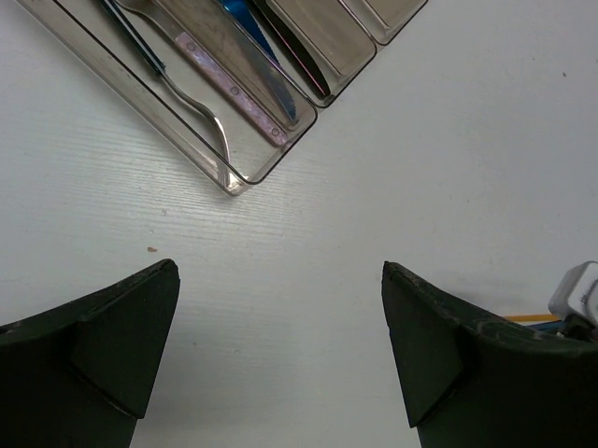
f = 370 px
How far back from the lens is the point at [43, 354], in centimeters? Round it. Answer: About 7 centimeters.
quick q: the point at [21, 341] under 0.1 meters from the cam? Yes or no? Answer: Yes.
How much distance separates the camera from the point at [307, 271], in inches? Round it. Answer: I'd say 13 inches.
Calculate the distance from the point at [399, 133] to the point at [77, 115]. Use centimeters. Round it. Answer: About 28 centimeters apart.
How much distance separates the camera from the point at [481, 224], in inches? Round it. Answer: That's 15 inches.
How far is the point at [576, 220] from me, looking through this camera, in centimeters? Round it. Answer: Estimated at 45 centimeters.
